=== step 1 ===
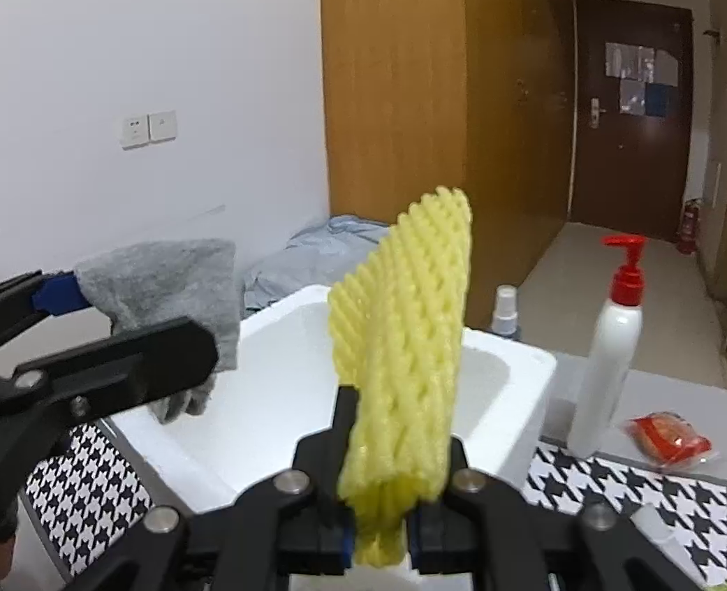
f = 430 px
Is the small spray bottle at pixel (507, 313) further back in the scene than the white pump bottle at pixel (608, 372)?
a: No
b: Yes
b
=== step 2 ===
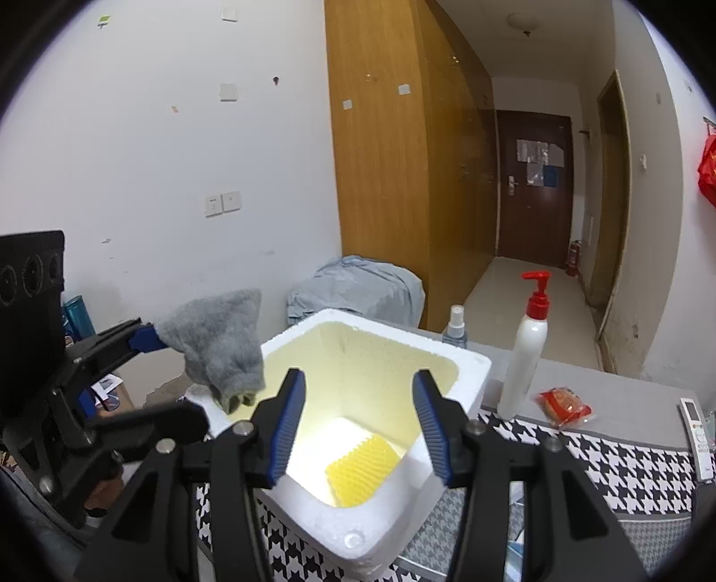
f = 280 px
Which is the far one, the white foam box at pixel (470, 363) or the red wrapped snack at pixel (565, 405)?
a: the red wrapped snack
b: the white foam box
a
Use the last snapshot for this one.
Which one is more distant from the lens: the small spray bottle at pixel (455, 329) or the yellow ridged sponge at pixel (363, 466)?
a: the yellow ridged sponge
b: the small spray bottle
b
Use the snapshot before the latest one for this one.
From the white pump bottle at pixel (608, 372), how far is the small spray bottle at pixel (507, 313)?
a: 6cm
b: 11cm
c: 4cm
b
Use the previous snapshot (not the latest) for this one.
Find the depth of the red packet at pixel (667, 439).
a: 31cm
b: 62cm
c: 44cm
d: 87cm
a
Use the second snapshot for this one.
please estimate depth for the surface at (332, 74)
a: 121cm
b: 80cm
a
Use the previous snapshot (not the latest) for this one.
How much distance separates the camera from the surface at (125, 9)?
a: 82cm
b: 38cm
a
